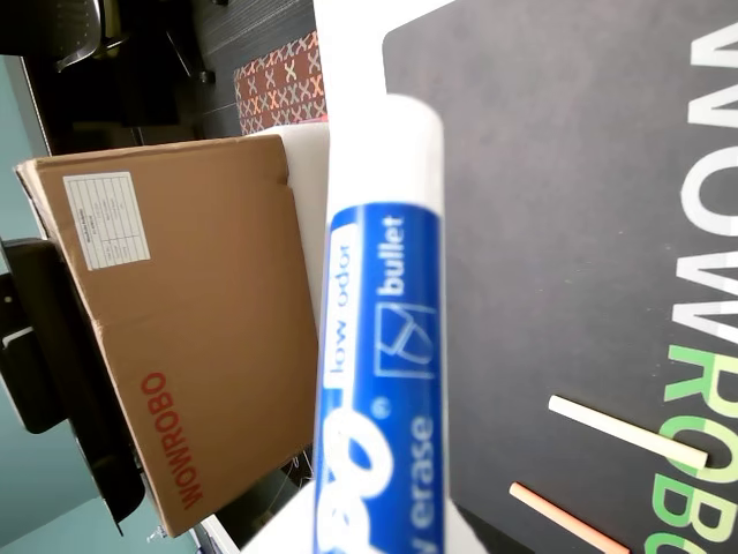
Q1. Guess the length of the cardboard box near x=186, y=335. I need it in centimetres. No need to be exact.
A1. 41cm

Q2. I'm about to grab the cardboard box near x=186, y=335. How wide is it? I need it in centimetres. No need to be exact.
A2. 22cm

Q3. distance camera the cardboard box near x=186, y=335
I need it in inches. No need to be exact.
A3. 16in

